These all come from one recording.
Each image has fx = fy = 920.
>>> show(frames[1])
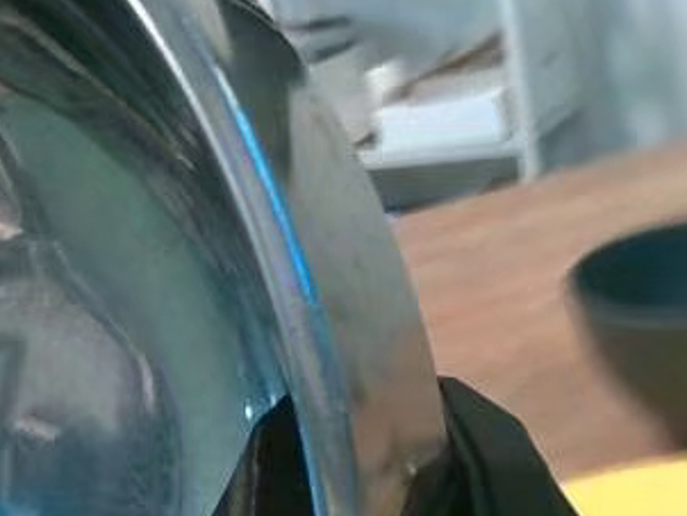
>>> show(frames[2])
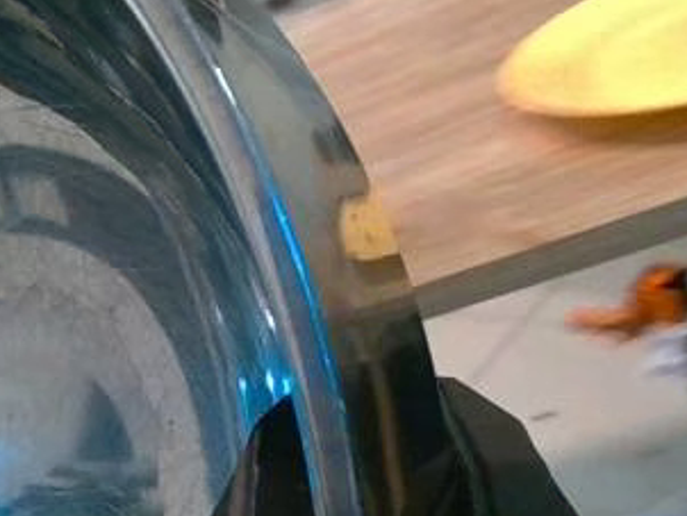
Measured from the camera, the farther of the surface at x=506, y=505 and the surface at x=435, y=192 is the surface at x=435, y=192.
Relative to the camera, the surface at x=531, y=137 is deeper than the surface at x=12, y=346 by 0.299 meters.
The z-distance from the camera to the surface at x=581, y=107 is 0.391 meters.
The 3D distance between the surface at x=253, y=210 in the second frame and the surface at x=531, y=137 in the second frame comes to 0.385 meters.
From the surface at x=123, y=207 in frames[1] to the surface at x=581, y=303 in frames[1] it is 0.203 meters.
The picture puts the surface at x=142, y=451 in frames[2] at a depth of 0.123 meters.
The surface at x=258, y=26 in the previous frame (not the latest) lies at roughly 0.075 meters from the camera.
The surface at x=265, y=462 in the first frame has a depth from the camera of 0.076 meters.
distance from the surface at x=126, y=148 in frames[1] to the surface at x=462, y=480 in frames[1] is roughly 0.062 meters
